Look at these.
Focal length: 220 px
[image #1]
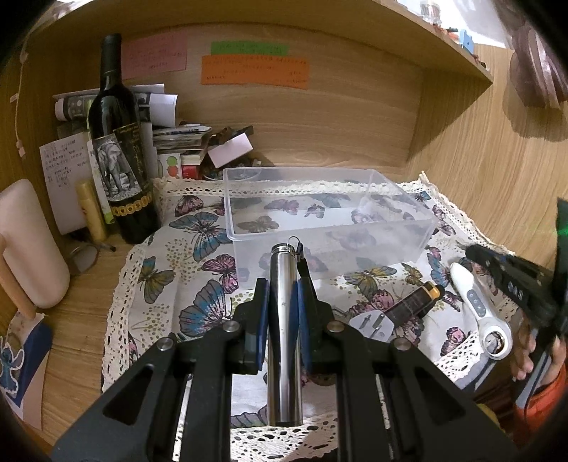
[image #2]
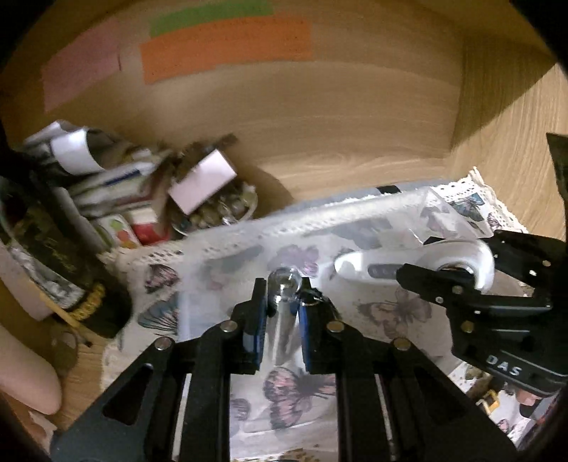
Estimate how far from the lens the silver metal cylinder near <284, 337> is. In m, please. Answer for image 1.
0.089
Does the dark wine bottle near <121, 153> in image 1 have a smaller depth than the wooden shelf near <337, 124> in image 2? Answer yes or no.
yes
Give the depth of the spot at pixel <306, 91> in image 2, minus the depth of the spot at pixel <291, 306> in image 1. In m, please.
0.137
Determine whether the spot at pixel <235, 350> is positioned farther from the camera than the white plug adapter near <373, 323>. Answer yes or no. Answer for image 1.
no
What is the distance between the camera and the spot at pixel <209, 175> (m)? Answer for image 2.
0.211
